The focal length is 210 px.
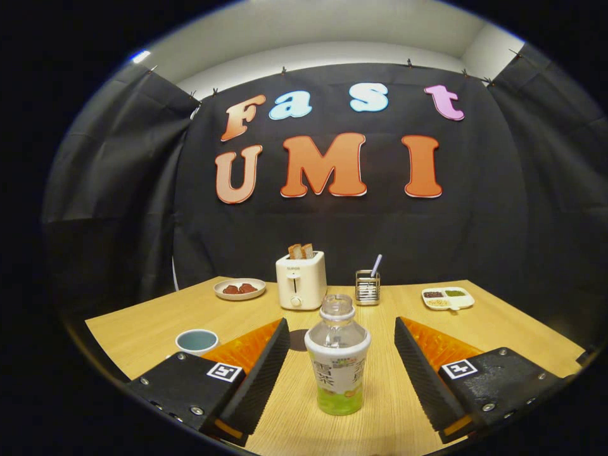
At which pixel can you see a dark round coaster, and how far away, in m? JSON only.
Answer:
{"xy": [297, 340], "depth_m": 0.342}

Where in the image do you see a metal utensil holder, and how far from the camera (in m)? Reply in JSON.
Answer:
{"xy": [367, 286], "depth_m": 0.527}

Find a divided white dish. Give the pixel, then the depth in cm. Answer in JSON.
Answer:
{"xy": [448, 297], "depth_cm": 42.8}

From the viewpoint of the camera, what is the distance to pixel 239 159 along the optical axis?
907 millimetres

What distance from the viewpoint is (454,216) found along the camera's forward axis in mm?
612

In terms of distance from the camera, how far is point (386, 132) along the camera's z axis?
0.69 meters

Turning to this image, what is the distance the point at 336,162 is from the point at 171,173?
981mm

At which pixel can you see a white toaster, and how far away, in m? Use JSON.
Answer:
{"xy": [301, 280], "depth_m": 0.503}

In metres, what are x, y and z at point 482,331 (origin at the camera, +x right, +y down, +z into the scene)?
(0.349, 0.245, 0.250)

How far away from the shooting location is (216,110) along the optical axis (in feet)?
3.42

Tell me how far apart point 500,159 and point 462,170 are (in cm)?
23.4

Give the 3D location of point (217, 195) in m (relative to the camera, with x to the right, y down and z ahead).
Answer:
(-0.429, -0.182, 0.949)

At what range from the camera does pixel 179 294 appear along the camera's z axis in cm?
57.9

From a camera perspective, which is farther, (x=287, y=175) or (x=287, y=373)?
(x=287, y=175)

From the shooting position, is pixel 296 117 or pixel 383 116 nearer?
pixel 383 116

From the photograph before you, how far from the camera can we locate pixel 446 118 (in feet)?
2.01

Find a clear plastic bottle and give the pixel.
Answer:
(337, 354)

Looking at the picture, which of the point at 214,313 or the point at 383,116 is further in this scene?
the point at 383,116

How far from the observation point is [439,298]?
43.6 centimetres

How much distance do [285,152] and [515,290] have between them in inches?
47.99

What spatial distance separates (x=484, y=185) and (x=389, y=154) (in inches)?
16.38

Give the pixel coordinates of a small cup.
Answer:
(197, 341)

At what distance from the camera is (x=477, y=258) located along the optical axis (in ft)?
1.89
